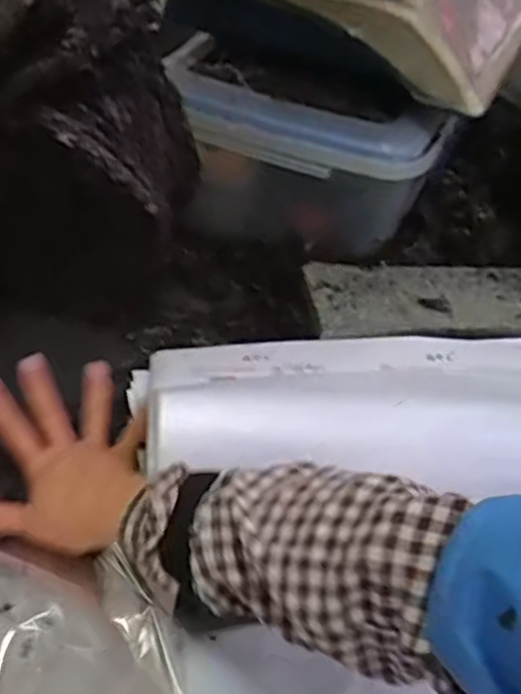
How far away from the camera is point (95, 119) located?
622 millimetres

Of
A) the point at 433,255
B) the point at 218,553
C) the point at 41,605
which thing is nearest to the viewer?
the point at 218,553

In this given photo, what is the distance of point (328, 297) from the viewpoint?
0.722 m

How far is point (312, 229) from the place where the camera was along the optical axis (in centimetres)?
78.1

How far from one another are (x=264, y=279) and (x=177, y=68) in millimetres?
218

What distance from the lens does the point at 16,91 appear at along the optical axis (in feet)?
1.744

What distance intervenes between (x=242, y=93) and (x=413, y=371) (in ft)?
1.047

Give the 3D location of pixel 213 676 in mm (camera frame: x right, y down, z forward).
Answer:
(-31, 215, 421)

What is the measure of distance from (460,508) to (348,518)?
55mm

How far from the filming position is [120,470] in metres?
0.495

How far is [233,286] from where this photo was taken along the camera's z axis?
747mm

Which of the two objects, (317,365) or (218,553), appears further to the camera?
(317,365)

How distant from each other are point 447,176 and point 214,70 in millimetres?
324

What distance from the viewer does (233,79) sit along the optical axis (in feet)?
2.571

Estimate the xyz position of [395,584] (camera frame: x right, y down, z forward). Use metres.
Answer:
(0.061, 0.108, 0.303)

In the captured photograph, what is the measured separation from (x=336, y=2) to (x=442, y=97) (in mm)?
128

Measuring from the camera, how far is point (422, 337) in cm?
67.1

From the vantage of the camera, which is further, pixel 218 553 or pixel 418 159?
pixel 418 159

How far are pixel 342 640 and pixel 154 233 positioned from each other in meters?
0.407

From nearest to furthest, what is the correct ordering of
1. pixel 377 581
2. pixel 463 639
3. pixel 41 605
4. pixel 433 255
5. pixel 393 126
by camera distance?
pixel 463 639, pixel 377 581, pixel 41 605, pixel 393 126, pixel 433 255

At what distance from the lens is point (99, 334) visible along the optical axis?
68.4 centimetres

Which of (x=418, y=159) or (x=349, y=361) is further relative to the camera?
(x=418, y=159)

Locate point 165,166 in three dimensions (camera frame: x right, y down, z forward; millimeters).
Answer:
(-91, -164, 709)
